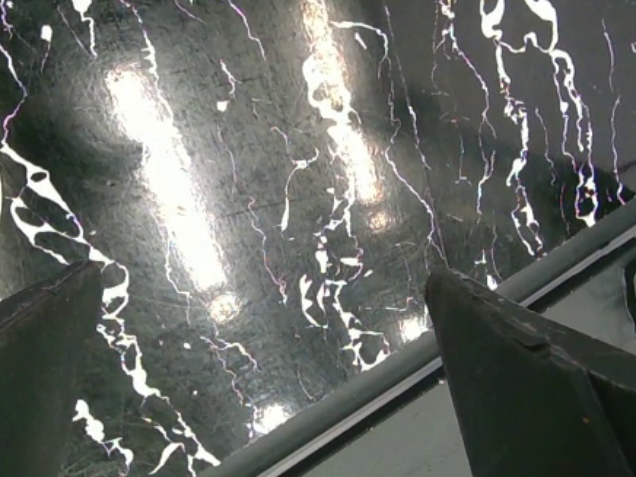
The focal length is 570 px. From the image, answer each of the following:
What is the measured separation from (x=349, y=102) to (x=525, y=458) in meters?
0.255

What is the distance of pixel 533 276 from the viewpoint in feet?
1.465

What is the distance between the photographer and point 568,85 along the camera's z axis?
1.345 ft

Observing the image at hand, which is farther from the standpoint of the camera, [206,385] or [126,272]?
[206,385]

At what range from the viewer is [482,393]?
0.394ft

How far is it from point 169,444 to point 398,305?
16.7cm

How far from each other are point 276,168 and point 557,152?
0.737 ft

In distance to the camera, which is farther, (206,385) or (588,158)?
(588,158)

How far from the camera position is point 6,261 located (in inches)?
10.18

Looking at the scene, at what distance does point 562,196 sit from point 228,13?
0.286 m

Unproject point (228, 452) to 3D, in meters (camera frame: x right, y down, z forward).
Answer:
(-0.055, 0.129, 0.346)

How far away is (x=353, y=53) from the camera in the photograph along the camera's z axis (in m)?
0.321

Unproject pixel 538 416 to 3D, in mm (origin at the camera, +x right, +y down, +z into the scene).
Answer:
(35, 29, 96)

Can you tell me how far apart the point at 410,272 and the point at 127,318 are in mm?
183

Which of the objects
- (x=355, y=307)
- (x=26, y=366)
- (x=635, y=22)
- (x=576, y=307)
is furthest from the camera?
(x=576, y=307)

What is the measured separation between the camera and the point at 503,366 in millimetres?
109

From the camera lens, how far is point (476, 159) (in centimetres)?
38.5

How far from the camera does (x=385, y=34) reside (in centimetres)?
32.8

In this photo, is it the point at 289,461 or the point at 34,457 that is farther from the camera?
the point at 289,461

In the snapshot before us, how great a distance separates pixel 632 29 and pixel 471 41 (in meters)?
0.155

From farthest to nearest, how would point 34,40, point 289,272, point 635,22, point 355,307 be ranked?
point 635,22
point 355,307
point 289,272
point 34,40

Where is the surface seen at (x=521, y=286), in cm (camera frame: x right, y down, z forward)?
(15.2, 3.6, 44.3)

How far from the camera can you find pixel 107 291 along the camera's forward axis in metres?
0.286
